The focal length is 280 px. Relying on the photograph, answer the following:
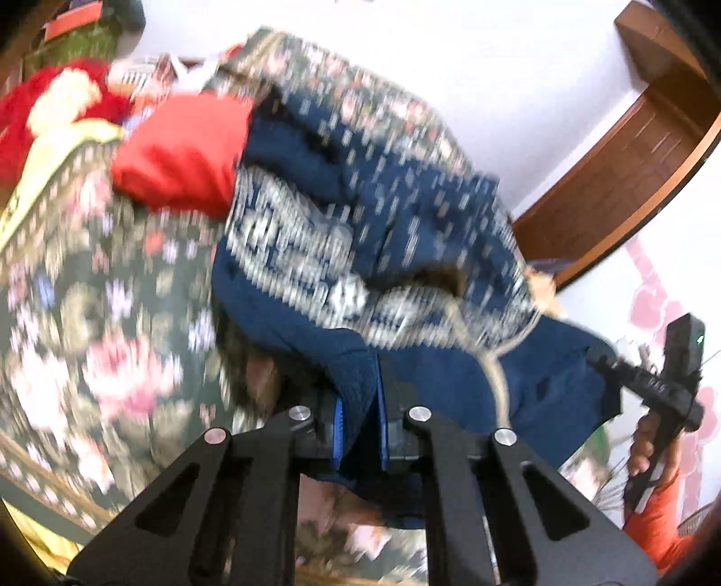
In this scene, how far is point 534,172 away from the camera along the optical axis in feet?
5.811

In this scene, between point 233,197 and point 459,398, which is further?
point 233,197

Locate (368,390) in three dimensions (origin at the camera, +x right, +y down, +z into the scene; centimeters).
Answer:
(0.2, 3.3, 8.9)

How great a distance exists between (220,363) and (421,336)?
6.27 inches

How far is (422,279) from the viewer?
264 millimetres

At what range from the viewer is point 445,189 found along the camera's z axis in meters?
0.292

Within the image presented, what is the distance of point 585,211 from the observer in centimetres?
148.7

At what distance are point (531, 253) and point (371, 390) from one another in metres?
2.301

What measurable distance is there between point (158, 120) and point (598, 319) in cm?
154.7

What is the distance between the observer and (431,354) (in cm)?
21.3

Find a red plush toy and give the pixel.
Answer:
[53, 104]

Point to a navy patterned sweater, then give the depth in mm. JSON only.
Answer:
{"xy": [360, 253], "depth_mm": 273}

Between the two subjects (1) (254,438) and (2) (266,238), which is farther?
(2) (266,238)

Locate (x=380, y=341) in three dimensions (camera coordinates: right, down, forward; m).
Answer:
(0.015, 0.041, 0.221)

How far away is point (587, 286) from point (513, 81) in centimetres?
126.1

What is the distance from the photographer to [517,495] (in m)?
0.043

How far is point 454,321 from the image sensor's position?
0.833ft

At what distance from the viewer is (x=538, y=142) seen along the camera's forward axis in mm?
1514

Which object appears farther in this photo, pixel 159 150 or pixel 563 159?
pixel 563 159

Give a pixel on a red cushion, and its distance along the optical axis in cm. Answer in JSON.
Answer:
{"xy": [180, 149], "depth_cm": 18.8}

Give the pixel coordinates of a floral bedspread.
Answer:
(90, 315)
